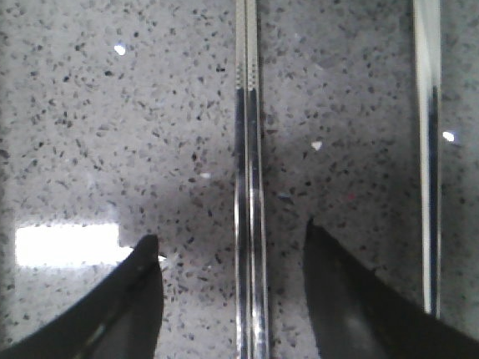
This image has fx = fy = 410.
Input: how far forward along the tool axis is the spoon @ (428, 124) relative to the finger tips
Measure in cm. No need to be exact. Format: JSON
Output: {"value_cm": 4}
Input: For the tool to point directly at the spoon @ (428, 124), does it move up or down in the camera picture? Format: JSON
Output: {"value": "up"}
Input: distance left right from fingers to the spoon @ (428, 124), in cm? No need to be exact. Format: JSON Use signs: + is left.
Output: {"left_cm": -7}
